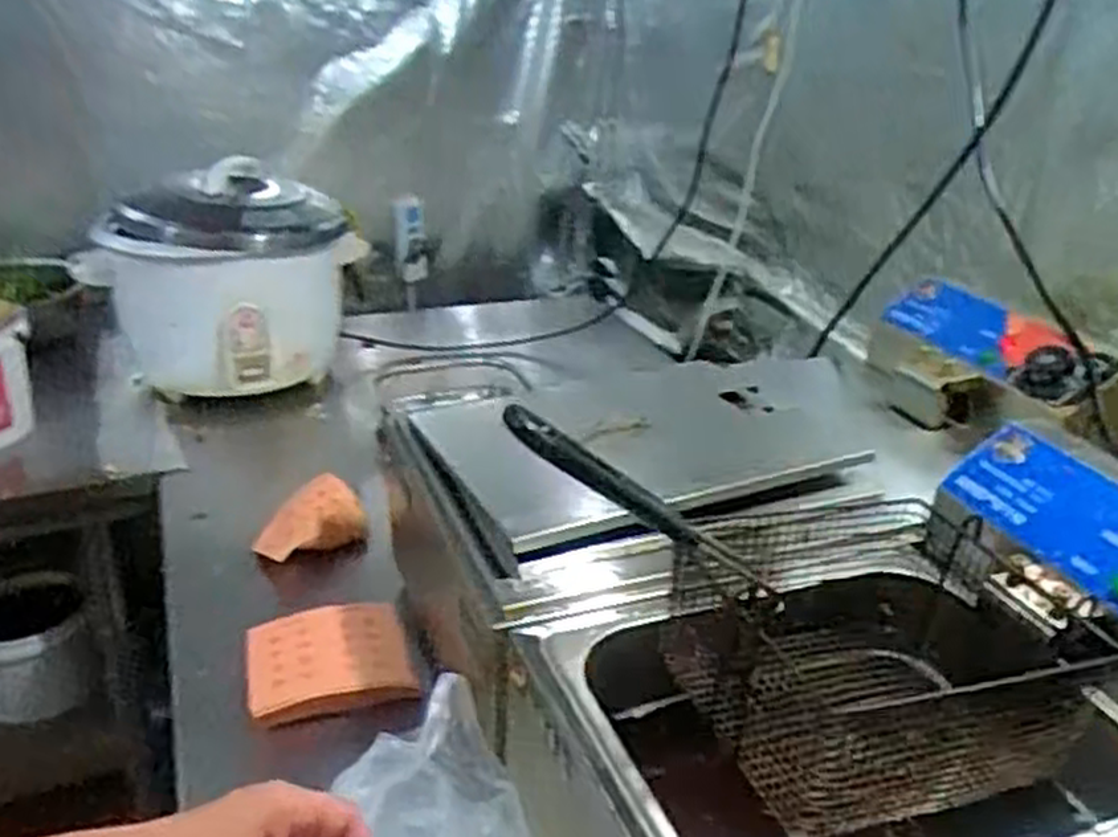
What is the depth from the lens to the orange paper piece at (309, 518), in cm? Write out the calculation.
Opposite edges: (251, 547), (365, 510)
Actual size across the line of sight ≈ 13.3 cm
Apparent size = √((365 - 251)² + (547 - 510)²) = 120 px
Focal length ≈ 980 px
Depth = focal length × actual size / apparent size = 980 × 13.3 / 120 = 108.6 cm
